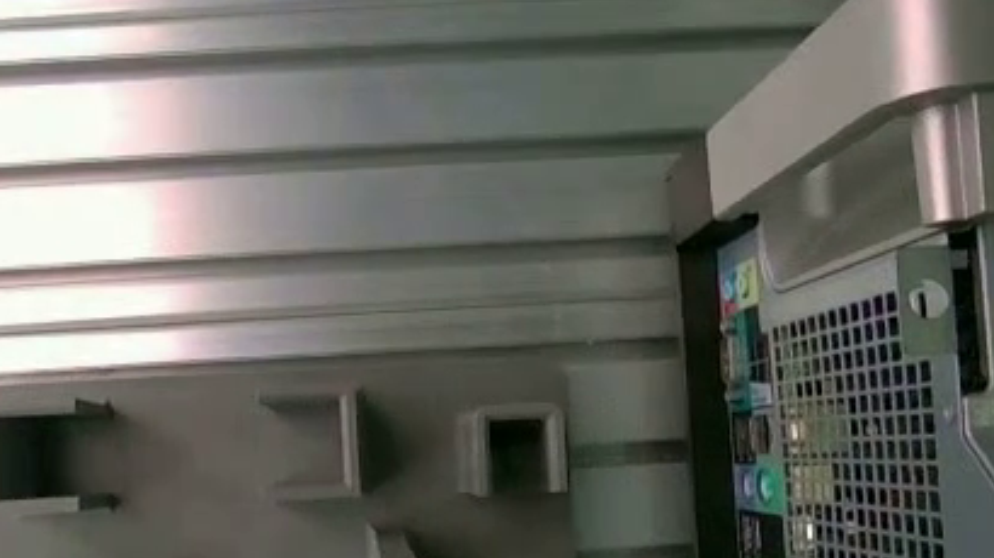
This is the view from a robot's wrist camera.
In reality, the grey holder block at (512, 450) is 4 centimeters wide.
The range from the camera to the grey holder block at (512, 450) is 35 centimeters.
